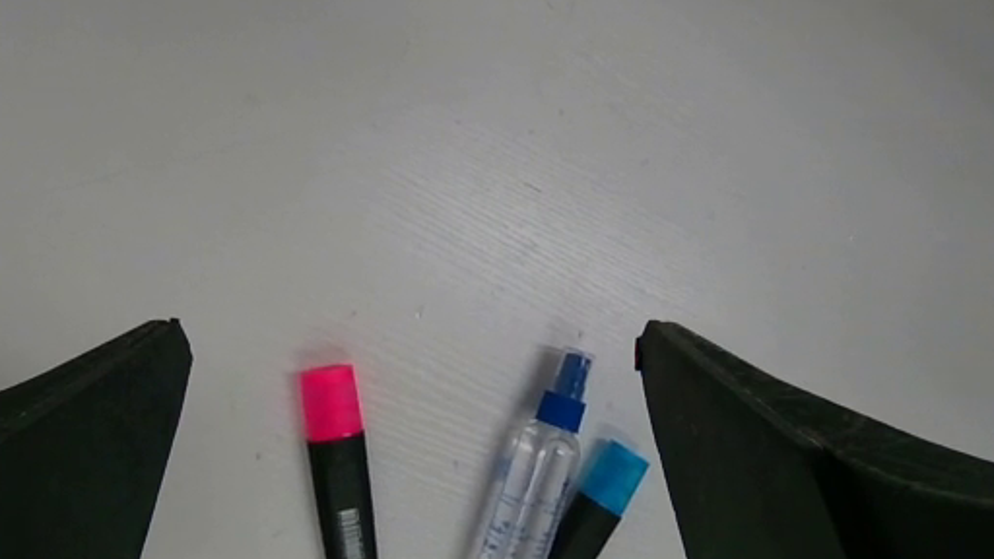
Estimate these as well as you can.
> find the forward offset of the blue-capped marker at [598, 505] from the fingertips along the tool axis
A rough figure will do. Say it as you would aloud.
sixty-four millimetres
> So is the blue-capped marker at [598, 505] left of the fingers, or right of them?
right
